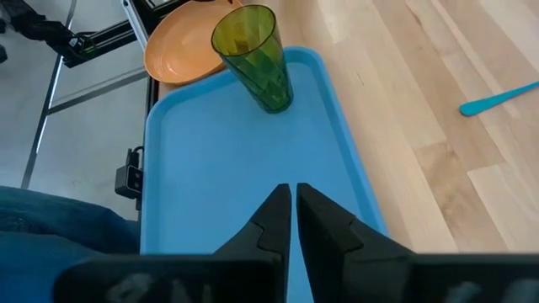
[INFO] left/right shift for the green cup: 4.4cm left
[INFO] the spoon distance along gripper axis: 27.6cm
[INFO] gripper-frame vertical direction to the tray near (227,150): down
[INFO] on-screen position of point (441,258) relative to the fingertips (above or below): below
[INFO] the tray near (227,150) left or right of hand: left
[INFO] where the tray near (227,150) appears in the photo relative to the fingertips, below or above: above
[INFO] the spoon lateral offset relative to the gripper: 27.3cm right
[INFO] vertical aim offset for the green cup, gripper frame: 7.0cm up
